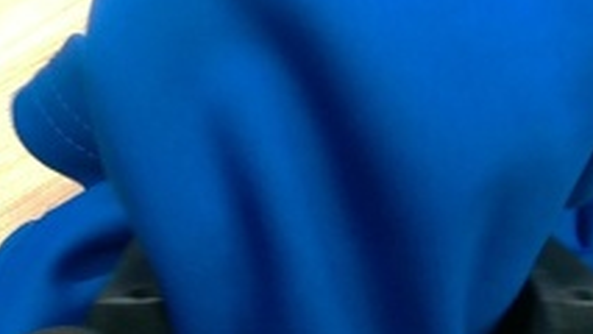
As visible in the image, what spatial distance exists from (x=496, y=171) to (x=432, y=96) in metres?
0.011

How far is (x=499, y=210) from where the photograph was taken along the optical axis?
0.070 metres

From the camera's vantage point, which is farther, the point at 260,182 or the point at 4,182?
the point at 4,182

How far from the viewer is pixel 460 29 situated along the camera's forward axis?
0.221 ft

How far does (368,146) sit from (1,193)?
0.455ft

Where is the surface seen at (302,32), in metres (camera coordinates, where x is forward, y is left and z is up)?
(0.066, -0.001, 0.014)

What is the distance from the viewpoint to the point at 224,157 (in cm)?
7.0

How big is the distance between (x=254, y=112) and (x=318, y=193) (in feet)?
0.038

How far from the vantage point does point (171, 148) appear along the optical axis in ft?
0.231

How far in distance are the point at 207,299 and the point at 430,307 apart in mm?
27

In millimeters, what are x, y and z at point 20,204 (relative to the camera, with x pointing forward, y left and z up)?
(167, 78, -11)

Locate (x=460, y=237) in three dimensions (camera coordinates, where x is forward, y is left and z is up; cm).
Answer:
(6.8, -1.8, -0.8)

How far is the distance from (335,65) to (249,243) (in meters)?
0.023

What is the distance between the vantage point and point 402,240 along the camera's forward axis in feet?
0.224

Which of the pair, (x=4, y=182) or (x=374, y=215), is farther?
(x=4, y=182)

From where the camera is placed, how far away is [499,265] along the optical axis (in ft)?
0.242

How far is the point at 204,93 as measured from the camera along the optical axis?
6.9 centimetres

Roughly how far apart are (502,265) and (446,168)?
0.017 metres

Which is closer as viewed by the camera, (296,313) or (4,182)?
(296,313)

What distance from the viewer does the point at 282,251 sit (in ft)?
0.231

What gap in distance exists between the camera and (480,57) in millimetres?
67
